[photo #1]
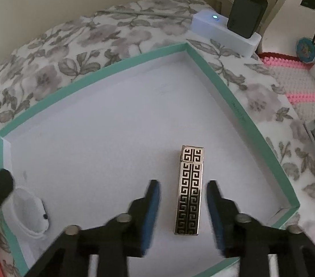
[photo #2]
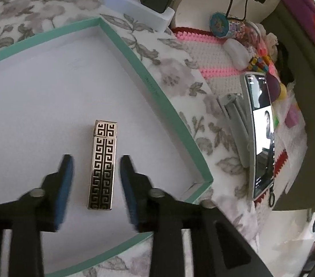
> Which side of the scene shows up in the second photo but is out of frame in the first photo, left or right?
Right
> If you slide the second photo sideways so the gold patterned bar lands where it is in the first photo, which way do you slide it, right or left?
Right
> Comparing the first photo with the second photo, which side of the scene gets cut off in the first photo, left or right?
Right
